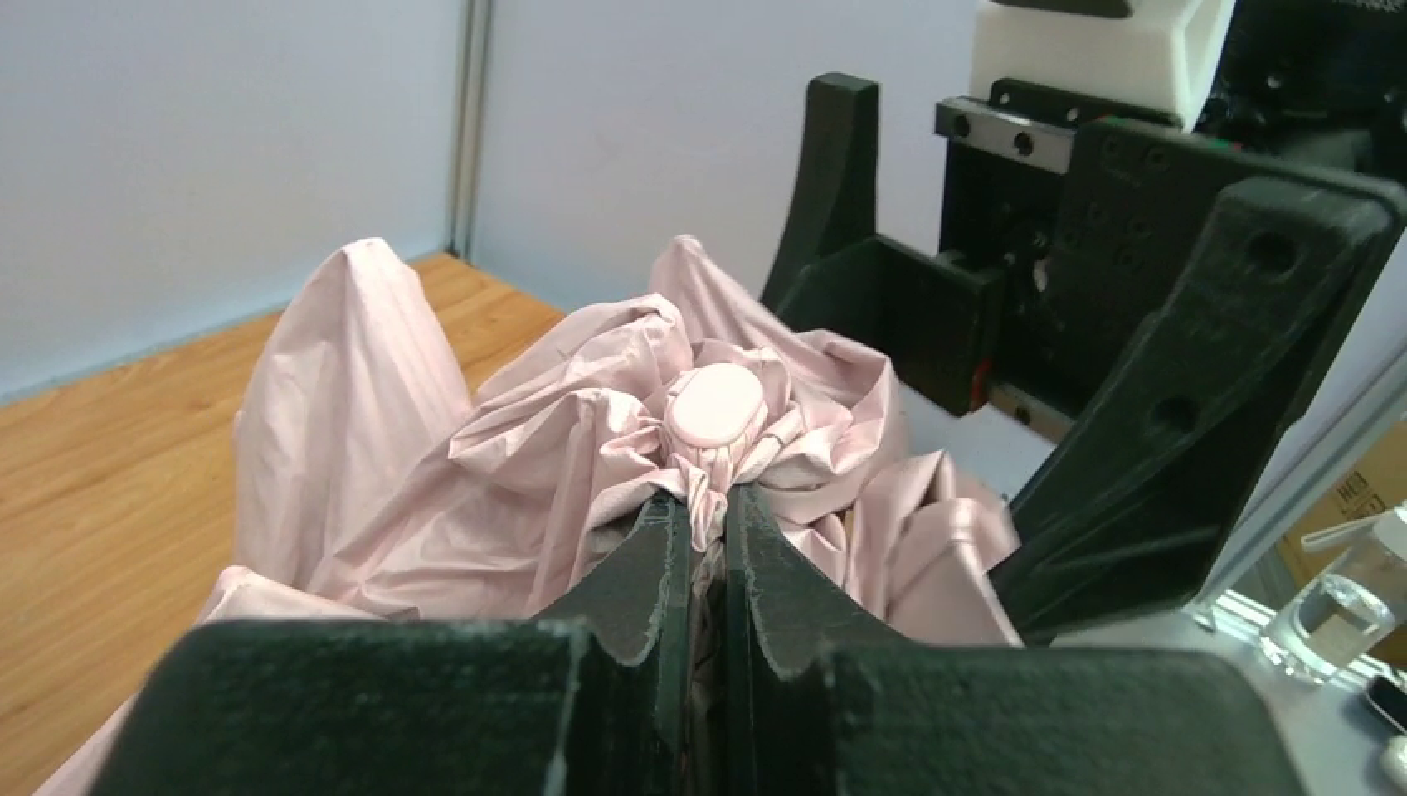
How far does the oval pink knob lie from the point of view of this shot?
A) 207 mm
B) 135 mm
B
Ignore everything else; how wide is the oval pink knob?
14 mm
